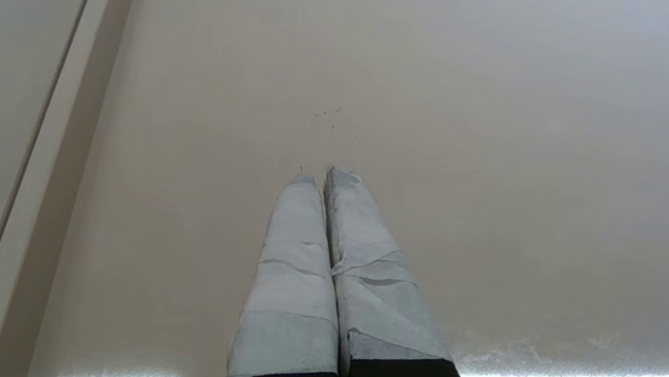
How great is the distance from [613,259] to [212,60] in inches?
9.67

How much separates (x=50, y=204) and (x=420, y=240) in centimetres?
17.7

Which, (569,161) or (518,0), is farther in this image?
(518,0)

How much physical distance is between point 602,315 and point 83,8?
331 mm

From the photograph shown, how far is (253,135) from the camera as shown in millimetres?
292

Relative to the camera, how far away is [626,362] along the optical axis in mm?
215

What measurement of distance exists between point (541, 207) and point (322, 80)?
0.462 feet

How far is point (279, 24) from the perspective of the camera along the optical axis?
356 millimetres

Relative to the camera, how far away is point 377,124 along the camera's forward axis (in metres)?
0.296

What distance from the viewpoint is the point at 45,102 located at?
0.881ft

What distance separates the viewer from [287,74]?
324 mm

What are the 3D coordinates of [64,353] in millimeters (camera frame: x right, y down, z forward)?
(-118, 72, 214)

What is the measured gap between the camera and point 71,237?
25.0 cm

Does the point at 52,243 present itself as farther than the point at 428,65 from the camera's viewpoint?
No

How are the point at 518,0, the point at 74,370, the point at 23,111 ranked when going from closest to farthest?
1. the point at 74,370
2. the point at 23,111
3. the point at 518,0

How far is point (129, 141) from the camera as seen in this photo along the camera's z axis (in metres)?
0.290

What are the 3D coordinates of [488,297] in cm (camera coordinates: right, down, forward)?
(6.6, 4.7, 23.3)

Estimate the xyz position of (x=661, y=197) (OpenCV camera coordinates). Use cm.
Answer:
(15.2, 0.5, 26.4)

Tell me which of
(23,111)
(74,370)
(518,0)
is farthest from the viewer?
(518,0)

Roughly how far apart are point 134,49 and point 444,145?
0.686 ft

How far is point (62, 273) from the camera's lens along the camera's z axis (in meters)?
0.237

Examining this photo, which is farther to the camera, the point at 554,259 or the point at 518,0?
the point at 518,0

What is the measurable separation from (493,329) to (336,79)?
0.169 metres
